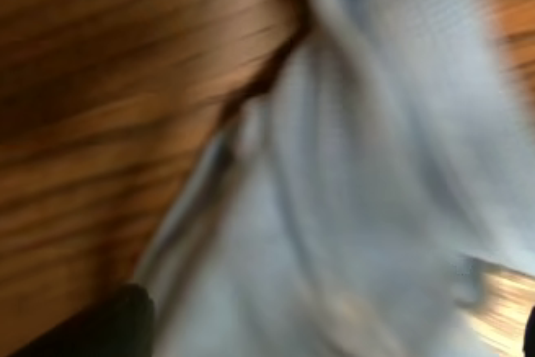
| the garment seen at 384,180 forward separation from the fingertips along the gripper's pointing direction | 6 cm. |
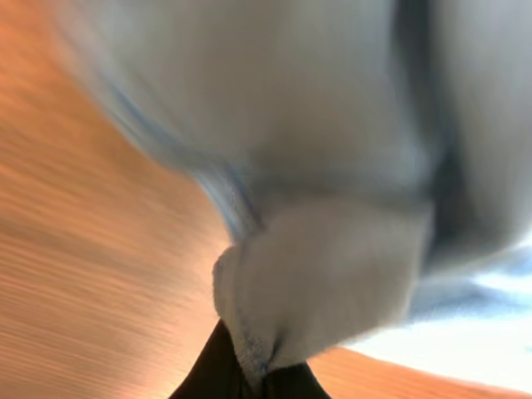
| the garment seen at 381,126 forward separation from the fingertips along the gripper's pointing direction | 5 cm. |
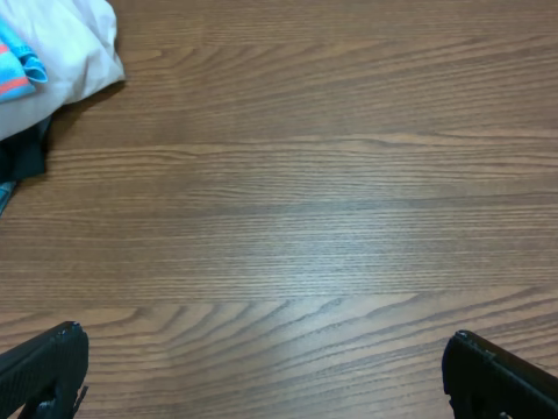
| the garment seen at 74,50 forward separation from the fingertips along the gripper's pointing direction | 31 cm. |
